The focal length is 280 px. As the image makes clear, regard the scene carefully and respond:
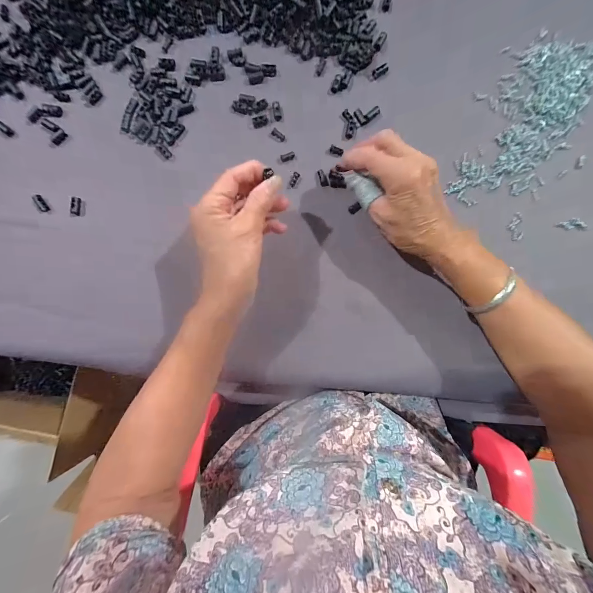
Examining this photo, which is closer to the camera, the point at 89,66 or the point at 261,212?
the point at 261,212

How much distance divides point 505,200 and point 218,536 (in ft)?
1.476

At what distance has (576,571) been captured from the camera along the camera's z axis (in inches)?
7.22

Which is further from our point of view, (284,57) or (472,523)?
(284,57)

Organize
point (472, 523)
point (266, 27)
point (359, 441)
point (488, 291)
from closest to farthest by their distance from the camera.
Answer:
point (472, 523)
point (488, 291)
point (359, 441)
point (266, 27)

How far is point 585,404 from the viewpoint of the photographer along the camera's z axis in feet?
0.782

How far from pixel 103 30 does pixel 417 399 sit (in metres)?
0.603

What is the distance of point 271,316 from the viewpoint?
0.310 metres

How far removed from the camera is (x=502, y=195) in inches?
13.67

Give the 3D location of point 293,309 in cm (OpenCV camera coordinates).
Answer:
(-0.3, 1.5, 31.4)

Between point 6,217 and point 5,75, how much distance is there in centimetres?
16.5

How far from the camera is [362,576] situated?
0.175 m

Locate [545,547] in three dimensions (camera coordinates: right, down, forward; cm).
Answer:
(17.2, 17.4, 19.7)

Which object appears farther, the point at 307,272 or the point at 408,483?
the point at 307,272

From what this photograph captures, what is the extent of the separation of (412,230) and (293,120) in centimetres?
20.0

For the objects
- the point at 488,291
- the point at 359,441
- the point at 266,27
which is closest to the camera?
the point at 488,291

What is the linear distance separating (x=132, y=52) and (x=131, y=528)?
0.490 m

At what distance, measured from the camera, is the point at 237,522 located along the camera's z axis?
21.9 centimetres

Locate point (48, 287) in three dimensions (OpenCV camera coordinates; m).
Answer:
(-0.314, -0.012, 0.360)

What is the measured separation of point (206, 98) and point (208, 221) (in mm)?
203

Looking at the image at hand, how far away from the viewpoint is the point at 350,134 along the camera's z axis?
1.099ft

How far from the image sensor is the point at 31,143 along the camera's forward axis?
1.088 ft

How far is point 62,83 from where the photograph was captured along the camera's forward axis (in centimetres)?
33.6
